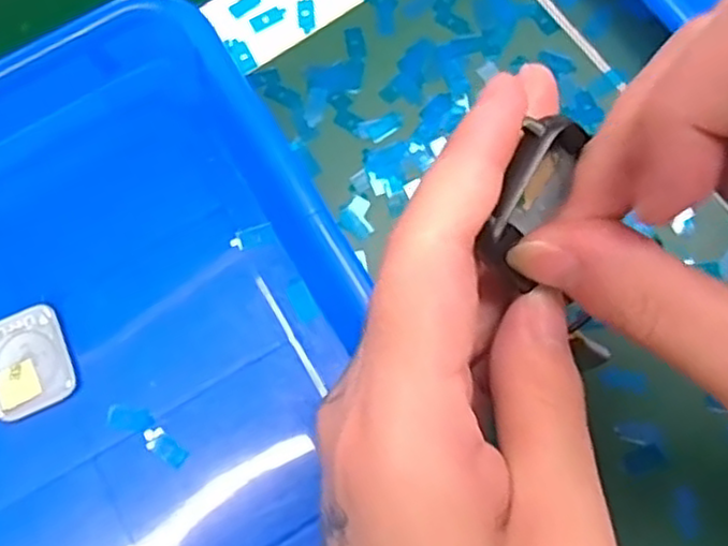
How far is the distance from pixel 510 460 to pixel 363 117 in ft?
0.611

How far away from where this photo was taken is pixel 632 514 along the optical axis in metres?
0.285

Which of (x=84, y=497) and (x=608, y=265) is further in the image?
(x=84, y=497)

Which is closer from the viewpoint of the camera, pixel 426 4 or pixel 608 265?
pixel 608 265

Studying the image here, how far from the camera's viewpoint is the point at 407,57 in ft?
1.033

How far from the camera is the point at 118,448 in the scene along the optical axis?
0.278 m

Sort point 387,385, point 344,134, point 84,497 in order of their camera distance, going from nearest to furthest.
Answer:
point 387,385 → point 84,497 → point 344,134

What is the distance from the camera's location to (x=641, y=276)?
15.7 centimetres

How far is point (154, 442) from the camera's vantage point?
0.276 metres

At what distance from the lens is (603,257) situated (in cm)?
15.9

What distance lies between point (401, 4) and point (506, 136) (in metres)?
0.189

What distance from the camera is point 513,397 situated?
165 millimetres

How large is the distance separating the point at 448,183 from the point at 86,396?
191 millimetres

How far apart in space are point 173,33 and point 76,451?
6.67 inches

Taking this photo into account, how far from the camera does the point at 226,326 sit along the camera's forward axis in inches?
11.49

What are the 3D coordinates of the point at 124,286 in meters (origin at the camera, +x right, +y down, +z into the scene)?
(-0.098, 0.006, 0.294)

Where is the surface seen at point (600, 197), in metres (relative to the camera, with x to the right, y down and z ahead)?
(0.051, -0.016, 0.160)

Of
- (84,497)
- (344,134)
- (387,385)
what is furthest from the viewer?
(344,134)

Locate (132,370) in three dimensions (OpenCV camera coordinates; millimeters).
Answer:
(-91, 38, 284)

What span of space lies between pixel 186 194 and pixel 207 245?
0.023 metres

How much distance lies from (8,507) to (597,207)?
0.782 ft

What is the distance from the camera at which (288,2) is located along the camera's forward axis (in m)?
0.321

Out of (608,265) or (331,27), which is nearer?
(608,265)
